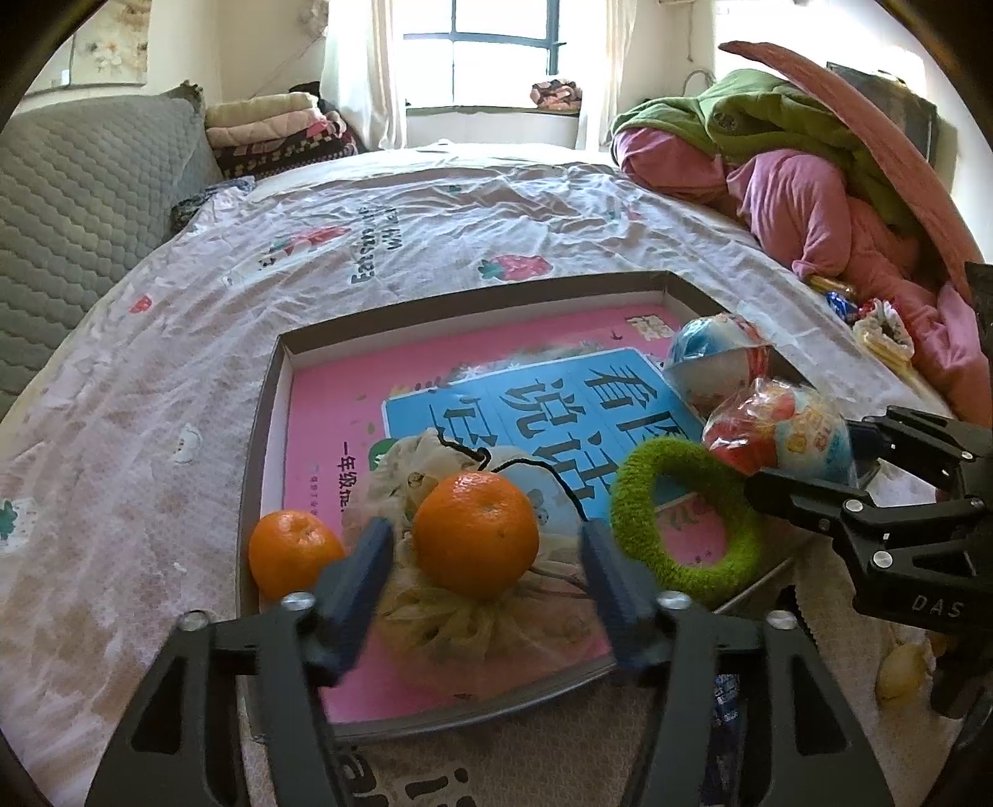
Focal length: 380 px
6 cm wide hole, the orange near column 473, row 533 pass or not Yes.
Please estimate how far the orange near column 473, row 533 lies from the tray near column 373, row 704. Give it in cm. 7.5
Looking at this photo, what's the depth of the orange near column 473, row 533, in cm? 10.7
